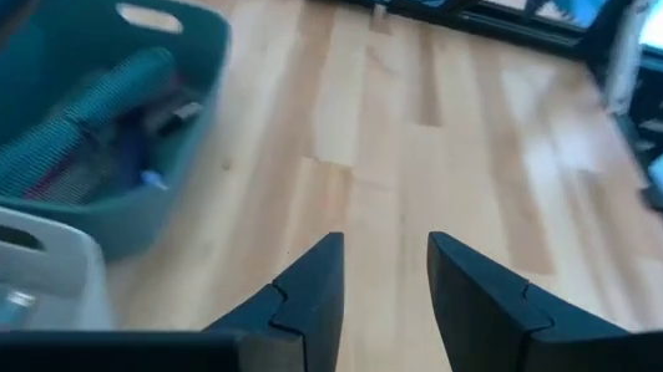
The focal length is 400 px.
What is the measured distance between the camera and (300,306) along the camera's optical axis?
0.066 m

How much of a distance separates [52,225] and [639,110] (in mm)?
748

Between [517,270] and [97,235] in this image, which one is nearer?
[97,235]

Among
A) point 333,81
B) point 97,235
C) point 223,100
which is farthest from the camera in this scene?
point 333,81

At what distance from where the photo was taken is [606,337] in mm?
41

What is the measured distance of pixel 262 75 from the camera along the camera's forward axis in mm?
417

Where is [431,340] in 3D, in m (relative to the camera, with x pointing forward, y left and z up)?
(0.269, -0.068, -0.104)

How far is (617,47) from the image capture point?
1.663ft

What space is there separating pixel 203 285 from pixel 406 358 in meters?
0.141

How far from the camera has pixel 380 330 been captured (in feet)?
0.880

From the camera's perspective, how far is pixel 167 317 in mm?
253

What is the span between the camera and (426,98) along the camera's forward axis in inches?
17.37

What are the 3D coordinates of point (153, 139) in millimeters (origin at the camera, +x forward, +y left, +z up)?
(319, 137, 36)

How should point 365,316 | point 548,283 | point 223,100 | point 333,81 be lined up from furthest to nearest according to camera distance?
1. point 333,81
2. point 223,100
3. point 548,283
4. point 365,316

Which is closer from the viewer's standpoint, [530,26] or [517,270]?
[517,270]

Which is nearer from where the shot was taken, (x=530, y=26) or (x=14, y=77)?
(x=14, y=77)

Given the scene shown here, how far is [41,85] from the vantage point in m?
0.321

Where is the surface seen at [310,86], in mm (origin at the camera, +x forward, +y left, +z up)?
(419, 21, 103)

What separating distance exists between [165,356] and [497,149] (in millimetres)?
417

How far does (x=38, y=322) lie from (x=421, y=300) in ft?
0.779

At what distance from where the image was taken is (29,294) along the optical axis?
24.4cm

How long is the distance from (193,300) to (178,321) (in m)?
0.015

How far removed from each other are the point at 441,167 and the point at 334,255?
307 millimetres
